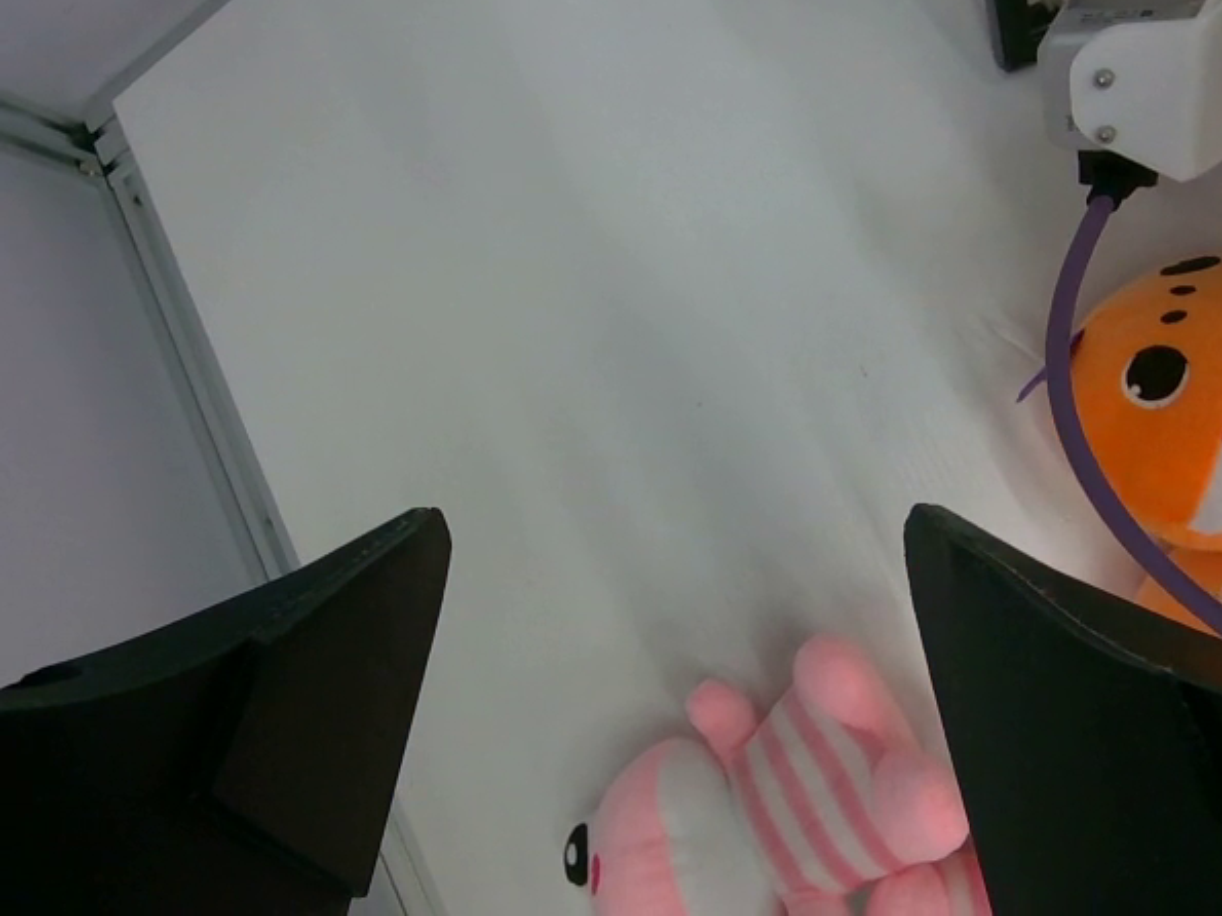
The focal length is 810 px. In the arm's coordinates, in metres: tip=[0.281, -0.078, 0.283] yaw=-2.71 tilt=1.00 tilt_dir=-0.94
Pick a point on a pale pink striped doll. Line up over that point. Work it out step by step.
Pale pink striped doll: at (806, 804)
Where the gripper would land: (835, 515)
Offset right in the image: about -0.007 m
Offset up in the image: about -0.119 m
Image right, in the arm's axes = (cos(yaw), sin(yaw)) = (cos(-2.71), sin(-2.71)) = (-0.908, -0.418)
Image up, in the arm's axes = (-sin(yaw), cos(yaw)) = (0.418, -0.908)
Move = offset right * image right + offset up * image up = -0.007 * (-0.908, -0.418) + (-0.119) * (0.418, -0.908) = (-0.043, 0.111) m
New position = tip + move = (0.281, -0.078) + (-0.043, 0.111) = (0.238, 0.033) m
Distance to move = sqrt((-0.043)^2 + 0.111^2) = 0.119 m
Lined up before moving (within 0.02 m)? 0.119 >= 0.02, so no
